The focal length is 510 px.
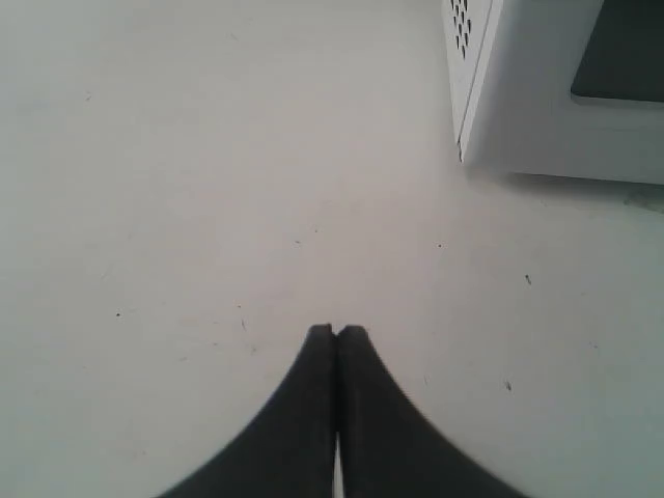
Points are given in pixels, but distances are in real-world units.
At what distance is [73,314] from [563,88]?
312mm

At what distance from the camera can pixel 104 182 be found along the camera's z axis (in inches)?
14.83

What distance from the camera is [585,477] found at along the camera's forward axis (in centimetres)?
22.6

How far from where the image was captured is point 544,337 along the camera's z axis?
0.278 meters

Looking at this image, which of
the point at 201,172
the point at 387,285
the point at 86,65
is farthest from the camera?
the point at 86,65

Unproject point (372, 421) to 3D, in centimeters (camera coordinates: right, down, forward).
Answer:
(0.6, 2.9, 7.7)

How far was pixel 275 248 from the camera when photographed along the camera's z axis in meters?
0.326

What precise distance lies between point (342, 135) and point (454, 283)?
0.169 meters

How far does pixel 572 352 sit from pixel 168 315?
22.0 centimetres

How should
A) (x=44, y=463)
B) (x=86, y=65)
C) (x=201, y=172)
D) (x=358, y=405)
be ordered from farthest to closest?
(x=86, y=65), (x=201, y=172), (x=44, y=463), (x=358, y=405)

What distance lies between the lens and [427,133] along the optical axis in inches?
16.51

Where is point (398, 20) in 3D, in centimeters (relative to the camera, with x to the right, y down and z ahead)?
(7.9, -23.7, 59.2)

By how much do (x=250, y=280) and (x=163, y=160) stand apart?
14.6 centimetres

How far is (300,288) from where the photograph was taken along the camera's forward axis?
0.302m

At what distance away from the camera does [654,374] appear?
0.864 feet

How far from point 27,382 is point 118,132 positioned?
22.8 centimetres

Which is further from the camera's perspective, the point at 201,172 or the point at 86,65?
the point at 86,65

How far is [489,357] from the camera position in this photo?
26.8 centimetres

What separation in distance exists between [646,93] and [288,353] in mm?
259

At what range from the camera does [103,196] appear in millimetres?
365

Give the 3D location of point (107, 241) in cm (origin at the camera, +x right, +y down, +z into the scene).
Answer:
(-14.4, 1.0, 33.3)

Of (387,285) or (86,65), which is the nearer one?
(387,285)

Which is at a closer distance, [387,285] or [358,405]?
[358,405]
